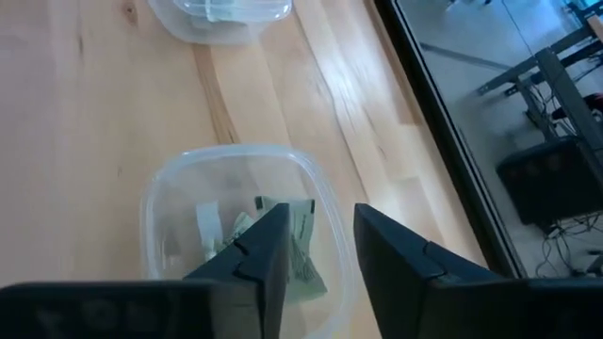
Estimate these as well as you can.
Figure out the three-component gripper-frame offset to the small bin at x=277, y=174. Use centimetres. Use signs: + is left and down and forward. [+2.1, +0.0, +4.2]
